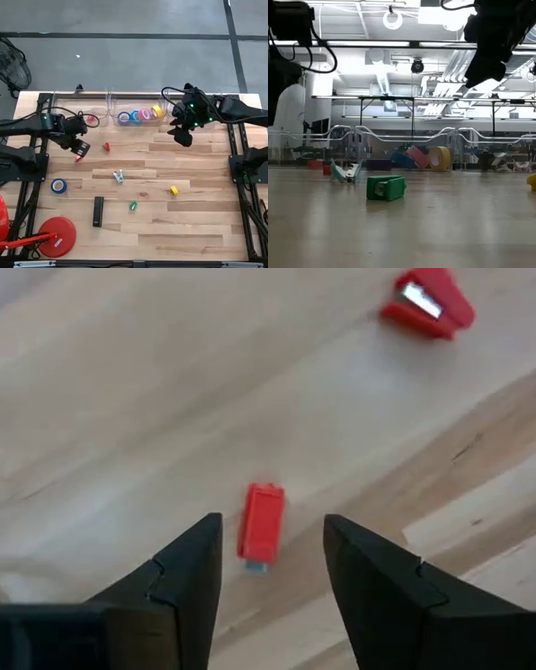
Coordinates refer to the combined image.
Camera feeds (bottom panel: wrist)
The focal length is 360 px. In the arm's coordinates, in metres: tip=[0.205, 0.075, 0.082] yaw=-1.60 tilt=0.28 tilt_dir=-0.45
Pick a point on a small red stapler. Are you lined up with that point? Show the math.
Small red stapler: at (260, 524)
Where the gripper would land: (241, 494)
Offset right in the picture ≈ 0.007 m
Offset up in the picture ≈ -0.013 m
Picture right, in the arm's axes = (cos(yaw), sin(yaw)) = (cos(-1.60), sin(-1.60)) = (-0.029, -1.000)
Picture up, in the arm's axes = (-sin(yaw), cos(yaw)) = (1.000, -0.029)
Move = offset right × picture right + offset up × picture up = 0.007 × (-0.029, -1.000) + (-0.013) × (1.000, -0.029) = (-0.013, -0.007) m
Target = tip + move = (0.205, 0.075) + (-0.013, -0.007) = (0.192, 0.068) m
Length of the move = √((-0.013)² + (-0.007)²) = 0.015 m
Lined up (within 0.02 m)? 0.015 < 0.02, so yes
